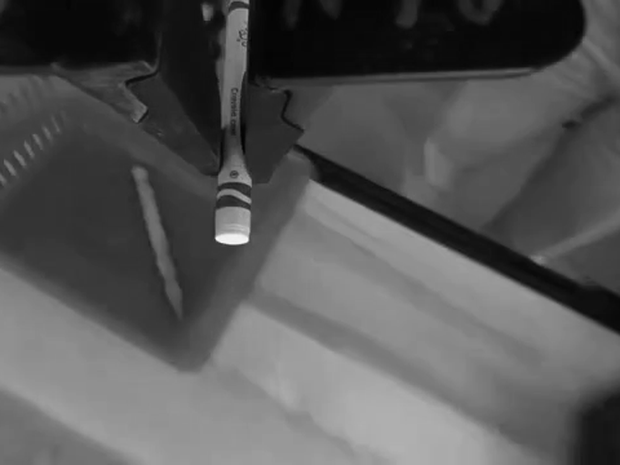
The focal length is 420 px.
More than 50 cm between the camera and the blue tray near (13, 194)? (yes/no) No.
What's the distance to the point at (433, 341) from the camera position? About 24.2 cm.
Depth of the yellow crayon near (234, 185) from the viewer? About 9.6 cm.
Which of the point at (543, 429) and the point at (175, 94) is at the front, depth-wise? The point at (175, 94).
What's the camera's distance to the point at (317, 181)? About 27.4 cm.
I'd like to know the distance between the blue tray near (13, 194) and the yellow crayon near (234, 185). About 17.4 cm.
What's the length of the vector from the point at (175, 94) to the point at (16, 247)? About 18.6 cm.
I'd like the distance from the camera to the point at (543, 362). About 25.6 cm.
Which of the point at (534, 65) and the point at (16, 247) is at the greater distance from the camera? The point at (16, 247).
